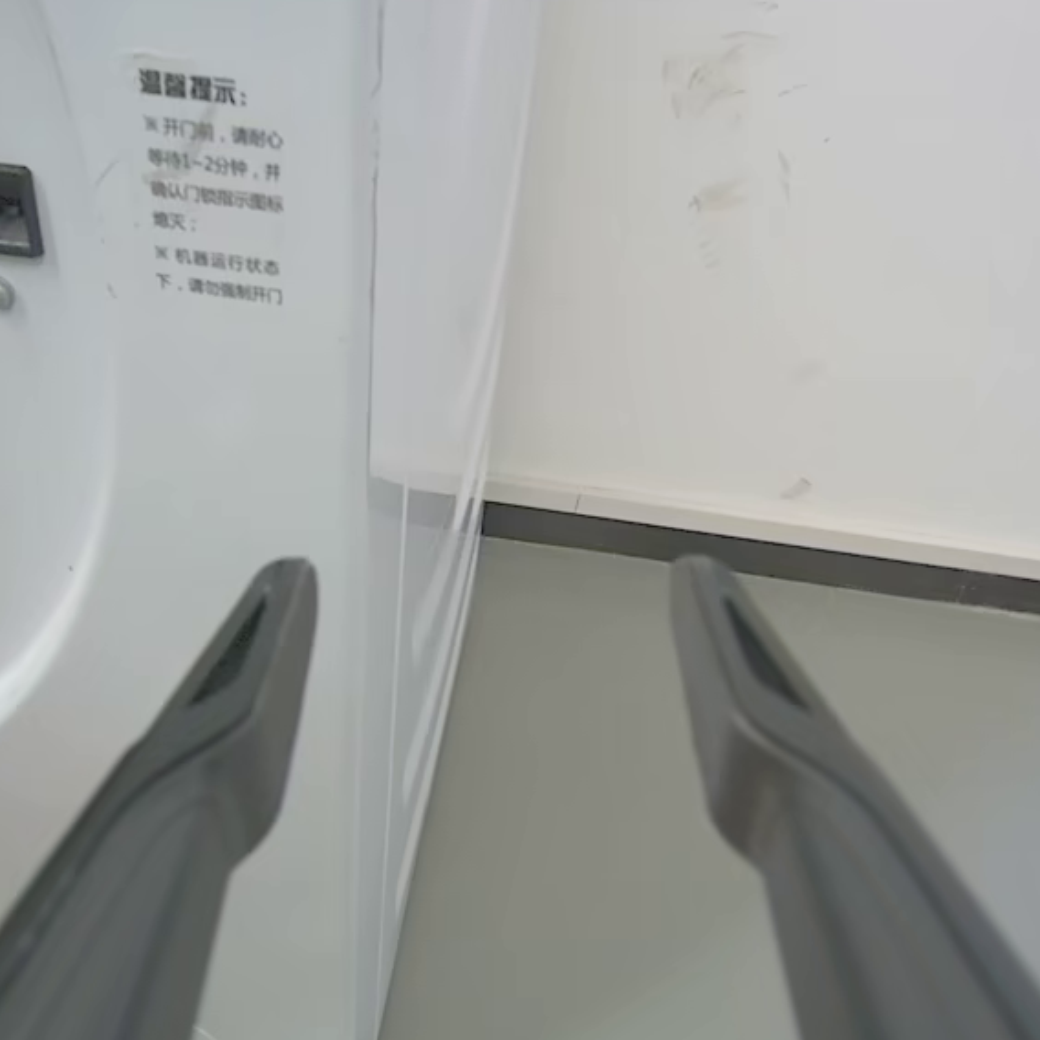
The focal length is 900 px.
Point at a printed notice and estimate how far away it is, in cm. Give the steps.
Location: (213, 152)
Opposite edges: (206, 72), (213, 301)
Size in the image = √((213 - 206)² + (301 - 72)²) = 229 px
Actual size ≈ 4.8 cm
Depth = focal length · actual size / size in the image = 900 · 4.8 / 229 = 18.9 cm
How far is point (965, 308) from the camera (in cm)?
77.5
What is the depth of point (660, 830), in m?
0.679
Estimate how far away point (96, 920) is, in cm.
6.6
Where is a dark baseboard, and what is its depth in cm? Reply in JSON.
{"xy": [513, 522], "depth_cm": 97.5}
